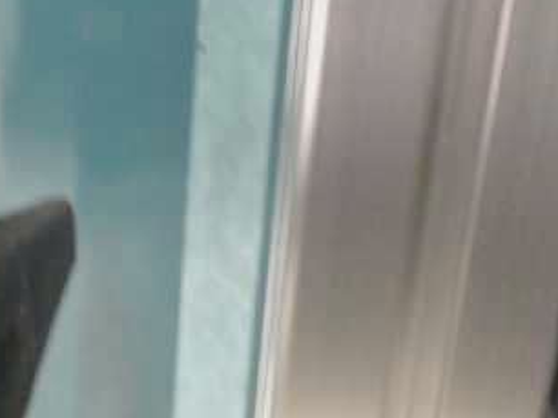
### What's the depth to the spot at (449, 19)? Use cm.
It's about 10.3 centimeters away.

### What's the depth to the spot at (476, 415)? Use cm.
It's about 12.0 centimeters away.

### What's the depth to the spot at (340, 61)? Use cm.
It's about 10.4 centimeters away.

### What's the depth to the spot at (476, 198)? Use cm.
It's about 10.9 centimeters away.

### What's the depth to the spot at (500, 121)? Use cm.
It's about 10.6 centimeters away.

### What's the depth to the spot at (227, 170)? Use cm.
It's about 17.9 centimeters away.

